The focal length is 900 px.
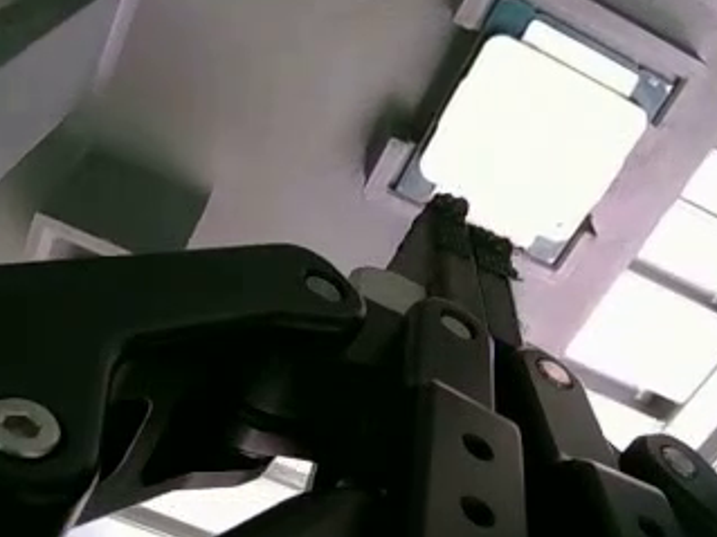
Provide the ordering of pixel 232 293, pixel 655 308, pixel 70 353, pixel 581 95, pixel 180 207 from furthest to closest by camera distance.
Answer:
pixel 655 308 > pixel 180 207 > pixel 581 95 > pixel 232 293 > pixel 70 353

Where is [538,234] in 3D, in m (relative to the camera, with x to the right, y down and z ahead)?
(0.045, -0.008, 0.223)

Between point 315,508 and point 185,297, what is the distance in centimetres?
2.9

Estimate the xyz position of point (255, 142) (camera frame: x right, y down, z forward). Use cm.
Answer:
(-2.6, -3.2, 22.9)

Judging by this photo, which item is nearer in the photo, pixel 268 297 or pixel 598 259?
pixel 268 297

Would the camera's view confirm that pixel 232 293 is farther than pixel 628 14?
No

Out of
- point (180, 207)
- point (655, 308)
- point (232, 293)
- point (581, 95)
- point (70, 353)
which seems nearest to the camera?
point (70, 353)

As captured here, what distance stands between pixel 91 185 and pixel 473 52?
0.316ft

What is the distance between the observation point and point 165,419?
102mm

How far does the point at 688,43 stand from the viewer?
0.210 metres

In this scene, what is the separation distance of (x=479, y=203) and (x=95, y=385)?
0.149 meters

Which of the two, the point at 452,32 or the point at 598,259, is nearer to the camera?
the point at 452,32

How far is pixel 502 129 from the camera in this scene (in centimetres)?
20.8

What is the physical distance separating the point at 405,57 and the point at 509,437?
138mm

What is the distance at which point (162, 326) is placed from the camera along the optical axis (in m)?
0.093

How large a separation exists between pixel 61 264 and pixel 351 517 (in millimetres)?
41

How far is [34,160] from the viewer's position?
23.7 cm

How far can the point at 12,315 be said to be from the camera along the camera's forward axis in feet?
0.279

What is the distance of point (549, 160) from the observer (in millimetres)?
210

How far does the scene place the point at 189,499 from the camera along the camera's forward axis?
29.9cm

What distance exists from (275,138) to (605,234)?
90 mm

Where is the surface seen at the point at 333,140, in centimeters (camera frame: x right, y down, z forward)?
(-0.6, -3.2, 22.8)

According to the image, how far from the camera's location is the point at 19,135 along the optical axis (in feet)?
0.570
